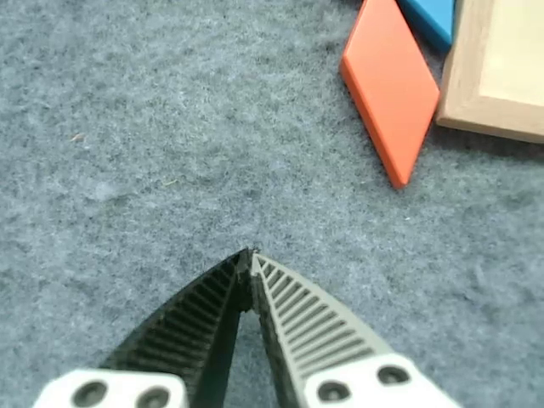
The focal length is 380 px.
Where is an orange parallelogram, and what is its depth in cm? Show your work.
Position in the image: (391, 81)
Endpoints: (356, 106), (429, 72)
Apparent span = sqrt((429 - 356)**2 + (106 - 72)**2) = 81 px
Real span ~ 2.6 cm
Distance = focal length * real span / apparent span = 380 * 2.6 / 81 = 12.2 cm
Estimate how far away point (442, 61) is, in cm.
13.6
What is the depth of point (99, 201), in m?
0.140
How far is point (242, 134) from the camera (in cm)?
13.7
